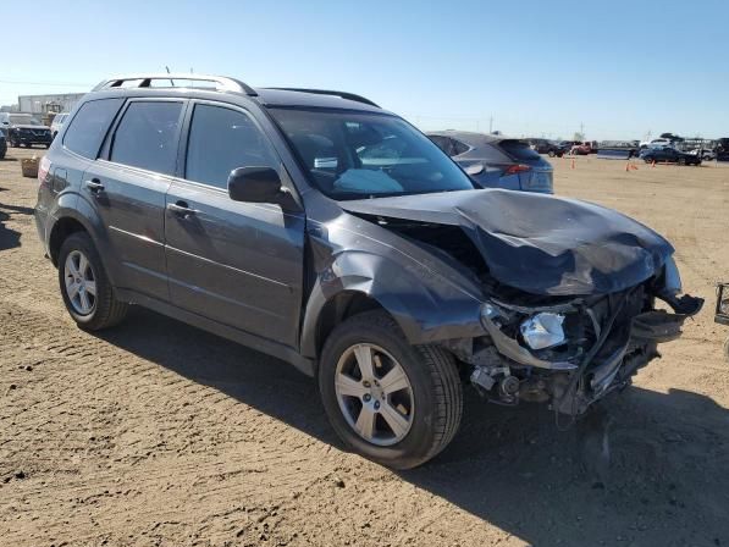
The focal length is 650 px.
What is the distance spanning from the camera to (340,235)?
11.5ft

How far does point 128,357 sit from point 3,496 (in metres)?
1.82

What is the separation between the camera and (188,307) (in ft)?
14.4

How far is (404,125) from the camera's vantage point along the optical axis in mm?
5076

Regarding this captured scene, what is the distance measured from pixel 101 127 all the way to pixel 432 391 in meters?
3.67

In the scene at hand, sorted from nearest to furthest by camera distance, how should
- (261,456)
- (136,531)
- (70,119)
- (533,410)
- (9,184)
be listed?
(136,531) < (261,456) < (533,410) < (70,119) < (9,184)

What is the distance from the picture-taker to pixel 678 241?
10698 mm

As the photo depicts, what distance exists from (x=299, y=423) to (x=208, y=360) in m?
1.22

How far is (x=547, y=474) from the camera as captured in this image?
3.49m

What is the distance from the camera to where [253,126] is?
4.09 metres

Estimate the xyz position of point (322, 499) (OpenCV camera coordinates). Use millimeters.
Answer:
(-204, 1113, 3184)

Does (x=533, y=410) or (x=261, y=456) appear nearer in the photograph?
(x=261, y=456)

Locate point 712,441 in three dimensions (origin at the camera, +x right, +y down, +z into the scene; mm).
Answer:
(2077, 1002, 3871)

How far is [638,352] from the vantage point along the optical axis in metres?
3.68

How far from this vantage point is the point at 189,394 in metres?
4.30

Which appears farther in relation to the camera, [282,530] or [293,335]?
[293,335]

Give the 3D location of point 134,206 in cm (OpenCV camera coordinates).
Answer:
(-164, -48, 460)

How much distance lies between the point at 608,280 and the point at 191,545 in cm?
224

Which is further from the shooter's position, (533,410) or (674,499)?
(533,410)

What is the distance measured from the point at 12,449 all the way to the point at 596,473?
318 centimetres

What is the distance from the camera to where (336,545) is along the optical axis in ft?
9.37

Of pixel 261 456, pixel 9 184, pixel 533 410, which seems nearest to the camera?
pixel 261 456

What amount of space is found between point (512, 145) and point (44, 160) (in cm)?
629
